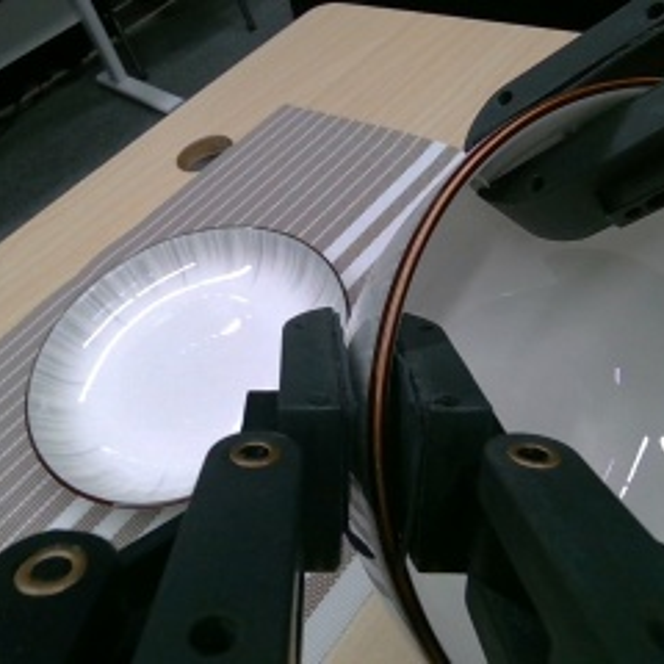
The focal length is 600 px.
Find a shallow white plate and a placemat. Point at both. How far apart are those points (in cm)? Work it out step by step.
Shallow white plate: at (159, 352), depth ≈ 35.5 cm
Placemat: at (325, 178), depth ≈ 43.5 cm
Gap in the image plane ≈ 15.9 cm
Depth gap = 43.5 - 35.5 = 8.0 cm
Distance = √(gap in the image plane² + depth gap²) = √(15.9² + 8.0²) = 17.8 cm
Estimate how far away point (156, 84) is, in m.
2.05
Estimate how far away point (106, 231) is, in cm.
46.0
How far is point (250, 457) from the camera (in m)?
0.07
